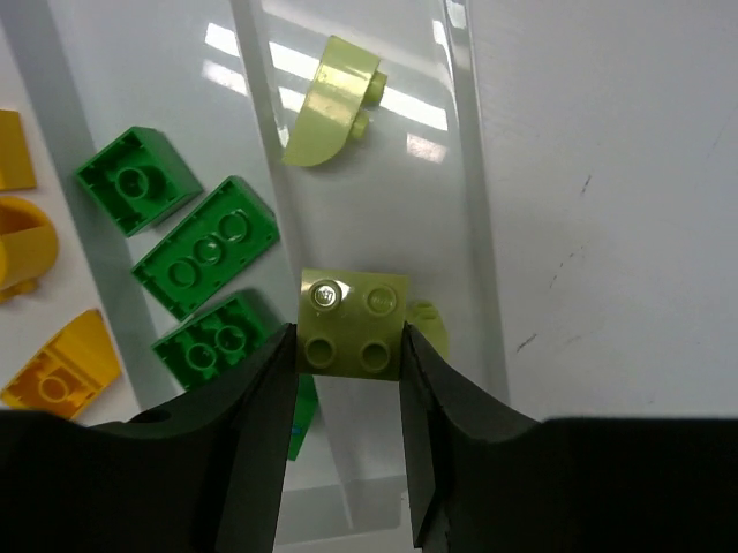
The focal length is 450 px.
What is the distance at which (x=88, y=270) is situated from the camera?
17.9 centimetres

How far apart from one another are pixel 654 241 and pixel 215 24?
0.703 ft

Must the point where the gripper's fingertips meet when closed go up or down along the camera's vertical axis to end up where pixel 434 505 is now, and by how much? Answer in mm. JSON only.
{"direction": "down", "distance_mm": 20}

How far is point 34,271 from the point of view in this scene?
7.73 inches

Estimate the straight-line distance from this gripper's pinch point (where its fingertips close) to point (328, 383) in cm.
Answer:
8.2

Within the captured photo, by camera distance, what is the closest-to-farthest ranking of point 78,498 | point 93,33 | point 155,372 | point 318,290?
1. point 78,498
2. point 318,290
3. point 93,33
4. point 155,372

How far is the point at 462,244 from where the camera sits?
0.21 metres

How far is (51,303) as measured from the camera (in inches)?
8.44

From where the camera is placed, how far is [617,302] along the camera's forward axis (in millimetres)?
216

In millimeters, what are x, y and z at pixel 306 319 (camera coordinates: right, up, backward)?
(-19, -11, -138)

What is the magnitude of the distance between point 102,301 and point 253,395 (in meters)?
0.13

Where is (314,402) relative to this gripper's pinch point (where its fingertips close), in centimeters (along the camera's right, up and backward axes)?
(-1.9, -3.7, -5.4)

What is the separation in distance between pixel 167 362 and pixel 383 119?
0.465ft

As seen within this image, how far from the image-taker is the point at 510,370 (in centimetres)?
22.6

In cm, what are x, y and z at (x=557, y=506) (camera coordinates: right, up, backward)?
(1.5, -1.7, -3.5)

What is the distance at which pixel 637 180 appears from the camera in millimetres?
200

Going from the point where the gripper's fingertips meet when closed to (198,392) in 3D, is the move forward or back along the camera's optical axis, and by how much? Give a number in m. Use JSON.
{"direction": "back", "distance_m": 0.061}

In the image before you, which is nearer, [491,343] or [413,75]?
[413,75]

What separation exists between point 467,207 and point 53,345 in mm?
195

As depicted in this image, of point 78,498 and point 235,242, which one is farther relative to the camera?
point 235,242

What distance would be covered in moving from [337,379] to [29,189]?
0.17m

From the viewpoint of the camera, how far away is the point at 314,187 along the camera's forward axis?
7.82 inches

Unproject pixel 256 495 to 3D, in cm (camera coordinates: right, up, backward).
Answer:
(-2.2, -4.1, -8.7)

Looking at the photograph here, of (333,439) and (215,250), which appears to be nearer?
(215,250)

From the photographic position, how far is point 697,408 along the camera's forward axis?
23.3cm

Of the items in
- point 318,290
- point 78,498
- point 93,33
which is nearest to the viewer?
point 78,498

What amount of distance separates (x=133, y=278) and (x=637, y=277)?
0.24m
